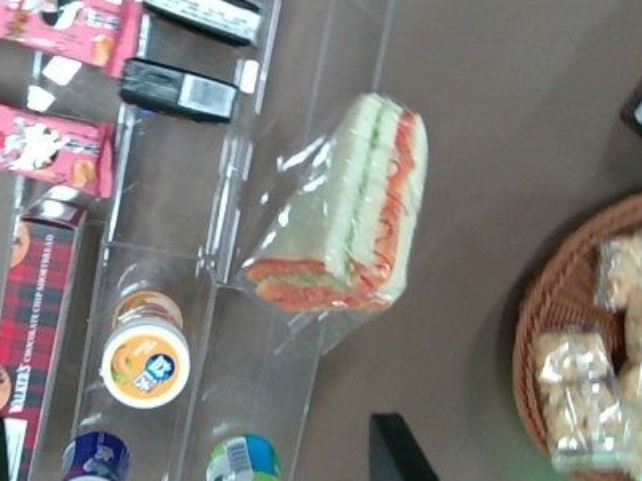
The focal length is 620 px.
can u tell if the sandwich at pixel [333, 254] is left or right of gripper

Right.

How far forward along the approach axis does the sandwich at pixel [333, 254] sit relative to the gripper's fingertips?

14.4 cm.

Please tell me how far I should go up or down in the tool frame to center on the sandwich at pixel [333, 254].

Up by 1.3 cm.

